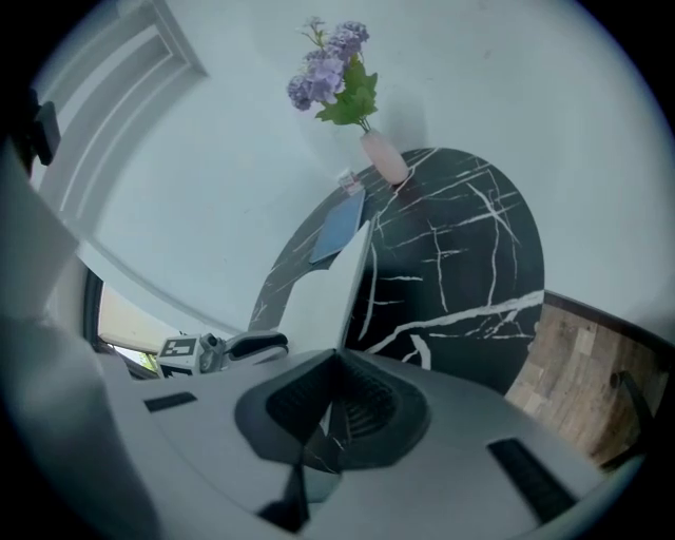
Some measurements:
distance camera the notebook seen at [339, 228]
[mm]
383 millimetres
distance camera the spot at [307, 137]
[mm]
567 millimetres
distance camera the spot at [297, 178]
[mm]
701 millimetres
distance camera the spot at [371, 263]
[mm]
252 millimetres
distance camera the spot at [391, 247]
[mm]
240 millimetres
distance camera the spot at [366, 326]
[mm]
196 millimetres
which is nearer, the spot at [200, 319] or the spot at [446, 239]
the spot at [446, 239]
